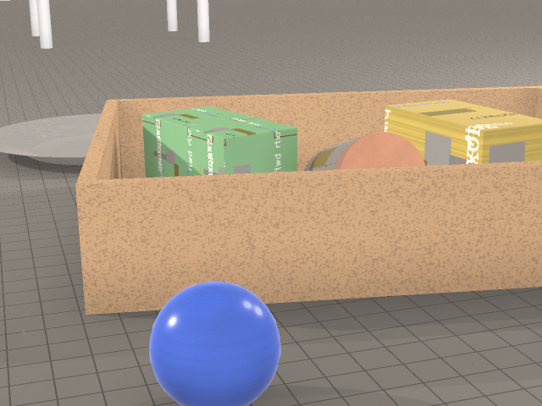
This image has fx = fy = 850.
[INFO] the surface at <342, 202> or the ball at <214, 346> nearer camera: the ball at <214, 346>
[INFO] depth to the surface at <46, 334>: 452 millimeters
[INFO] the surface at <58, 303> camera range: 494 millimeters
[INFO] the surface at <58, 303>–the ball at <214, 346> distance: 182 millimeters
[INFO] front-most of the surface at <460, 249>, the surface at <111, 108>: the surface at <460, 249>
